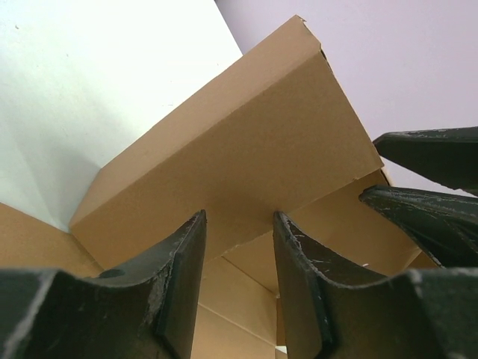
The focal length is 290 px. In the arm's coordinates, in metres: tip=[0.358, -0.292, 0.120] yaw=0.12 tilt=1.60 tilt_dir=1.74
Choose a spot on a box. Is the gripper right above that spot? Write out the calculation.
Box: pixel (271, 138)
Where the gripper would land: (105, 278)
Offset right in the image ~ -0.015 m, after correcting for the viewing angle (in raw pixels, the point is right of the landing spot)
Offset up in the image ~ 0.023 m
Image right, in the arm's axes = (cos(yaw), sin(yaw)) = (cos(0.12), sin(0.12)) = (0.993, 0.120)
Image up, in the arm's axes = (-sin(yaw), cos(yaw)) = (-0.120, 0.993)
Move = offset right * image right + offset up * image up = -0.015 * (0.993, 0.120) + 0.023 * (-0.120, 0.993) = (-0.018, 0.021) m
Goal = tip + move = (0.358, -0.292) + (-0.018, 0.021) = (0.340, -0.271) m
Length of the move = sqrt((-0.018)**2 + 0.021**2) = 0.028 m
Lined up (within 0.02 m)? 0.028 >= 0.02, so no
